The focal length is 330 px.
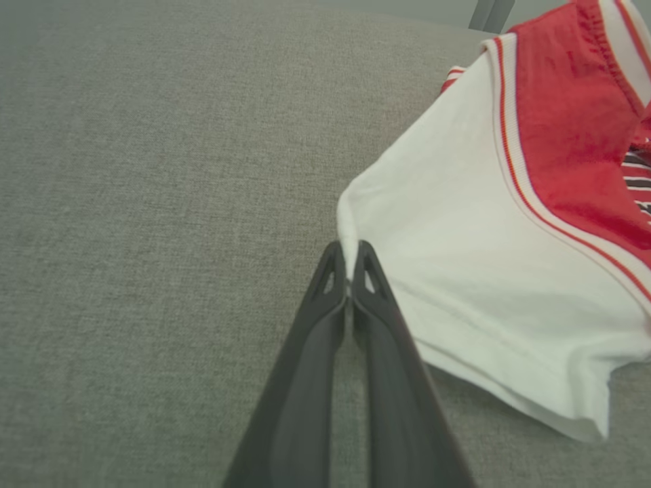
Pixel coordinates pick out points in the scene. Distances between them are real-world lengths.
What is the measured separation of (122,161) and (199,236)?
5.9 cm

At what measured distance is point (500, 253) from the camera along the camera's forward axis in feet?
0.48

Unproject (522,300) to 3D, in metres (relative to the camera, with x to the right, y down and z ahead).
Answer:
(0.082, 0.024, 0.134)

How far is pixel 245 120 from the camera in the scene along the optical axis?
0.18m

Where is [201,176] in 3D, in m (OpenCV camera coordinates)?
(-0.058, -0.032, 0.156)

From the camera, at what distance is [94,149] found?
15.9 centimetres

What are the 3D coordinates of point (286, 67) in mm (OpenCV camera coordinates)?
(-26, -118, 217)

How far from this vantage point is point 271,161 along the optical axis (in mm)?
166

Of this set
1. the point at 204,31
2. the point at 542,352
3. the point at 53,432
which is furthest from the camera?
the point at 204,31

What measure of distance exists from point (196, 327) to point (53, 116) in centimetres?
14.5

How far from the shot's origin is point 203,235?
0.14m

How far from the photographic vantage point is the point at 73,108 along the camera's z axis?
0.18m

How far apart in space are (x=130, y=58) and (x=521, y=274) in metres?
0.26

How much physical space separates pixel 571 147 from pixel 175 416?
0.743 feet

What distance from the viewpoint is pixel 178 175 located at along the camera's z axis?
0.509 ft

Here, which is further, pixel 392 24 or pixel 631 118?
pixel 392 24

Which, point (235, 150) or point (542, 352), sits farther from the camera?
point (235, 150)

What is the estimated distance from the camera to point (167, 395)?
4.31 inches

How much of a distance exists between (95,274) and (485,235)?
0.17 metres

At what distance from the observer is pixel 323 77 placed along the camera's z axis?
8.47 inches

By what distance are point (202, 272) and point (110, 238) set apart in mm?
41

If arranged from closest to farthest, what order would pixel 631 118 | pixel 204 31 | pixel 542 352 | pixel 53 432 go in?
1. pixel 53 432
2. pixel 542 352
3. pixel 631 118
4. pixel 204 31

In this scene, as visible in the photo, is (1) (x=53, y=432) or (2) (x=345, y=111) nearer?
(1) (x=53, y=432)
